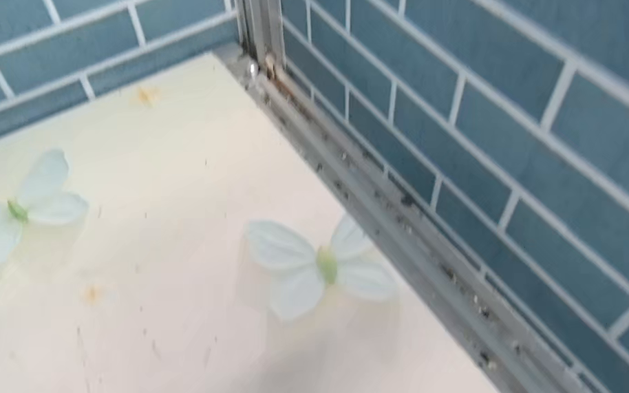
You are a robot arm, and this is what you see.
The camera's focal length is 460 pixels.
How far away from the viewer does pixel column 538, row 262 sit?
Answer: That's 30.4 centimetres.
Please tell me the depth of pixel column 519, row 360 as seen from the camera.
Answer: 31.0 centimetres, roughly.
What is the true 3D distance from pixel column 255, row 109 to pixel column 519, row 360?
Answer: Around 28.6 centimetres.
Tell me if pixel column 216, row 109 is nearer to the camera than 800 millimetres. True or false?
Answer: true
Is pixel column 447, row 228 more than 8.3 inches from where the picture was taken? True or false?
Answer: true
